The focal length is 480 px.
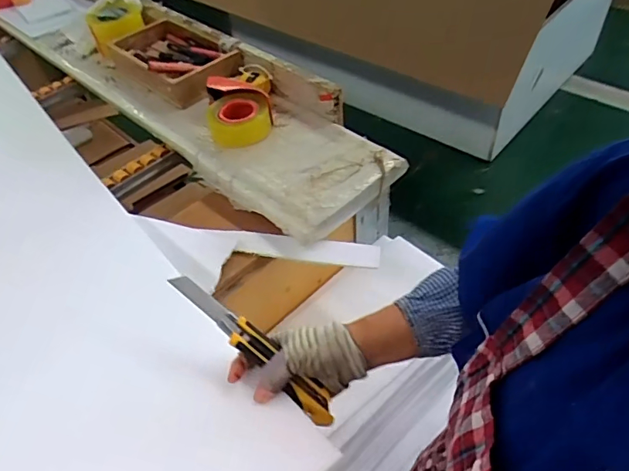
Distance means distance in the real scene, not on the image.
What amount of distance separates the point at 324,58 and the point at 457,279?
2.136 m

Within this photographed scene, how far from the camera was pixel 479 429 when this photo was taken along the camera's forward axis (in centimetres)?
29.9

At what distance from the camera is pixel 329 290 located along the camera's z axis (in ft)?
3.051

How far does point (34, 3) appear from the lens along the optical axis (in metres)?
1.297

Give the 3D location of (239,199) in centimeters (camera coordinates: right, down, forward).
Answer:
(-12.9, -6.2, 82.6)

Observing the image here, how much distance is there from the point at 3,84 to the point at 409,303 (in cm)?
108.2

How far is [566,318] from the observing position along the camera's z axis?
0.875ft

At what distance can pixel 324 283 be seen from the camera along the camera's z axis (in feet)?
3.053

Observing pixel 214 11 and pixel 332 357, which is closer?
pixel 332 357

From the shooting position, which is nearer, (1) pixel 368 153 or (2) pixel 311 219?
(2) pixel 311 219

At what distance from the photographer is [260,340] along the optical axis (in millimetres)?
489

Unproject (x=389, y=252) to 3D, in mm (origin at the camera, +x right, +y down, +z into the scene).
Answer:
(154, 34, 978)

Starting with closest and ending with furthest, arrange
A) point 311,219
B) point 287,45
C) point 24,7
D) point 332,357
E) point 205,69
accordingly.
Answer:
point 332,357 < point 311,219 < point 205,69 < point 24,7 < point 287,45

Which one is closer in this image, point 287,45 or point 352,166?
point 352,166

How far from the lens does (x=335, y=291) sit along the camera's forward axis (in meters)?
0.932

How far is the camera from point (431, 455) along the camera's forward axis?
0.537 meters

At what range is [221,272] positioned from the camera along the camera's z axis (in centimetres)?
73.4

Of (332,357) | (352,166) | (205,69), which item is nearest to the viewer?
(332,357)

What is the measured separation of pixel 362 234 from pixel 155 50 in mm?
628

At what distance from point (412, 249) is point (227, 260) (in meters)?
0.409

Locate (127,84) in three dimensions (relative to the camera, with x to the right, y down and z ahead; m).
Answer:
(-0.394, -0.319, 1.013)

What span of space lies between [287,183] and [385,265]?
0.918ft

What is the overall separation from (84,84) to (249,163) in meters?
0.534
